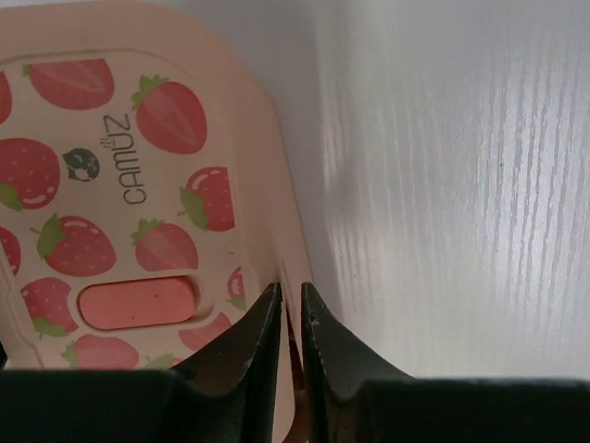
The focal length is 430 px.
The range from the camera to pixel 514,101 is 157 millimeters.
Pixel 534,334 has a depth from the camera of 185 millimeters.
The scene depth at pixel 151,239 is 136 millimeters.
The distance from the camera to pixel 446,23 is 155 millimeters.
Comparing pixel 515,161 with pixel 57,247, the nearer to the camera is pixel 57,247.
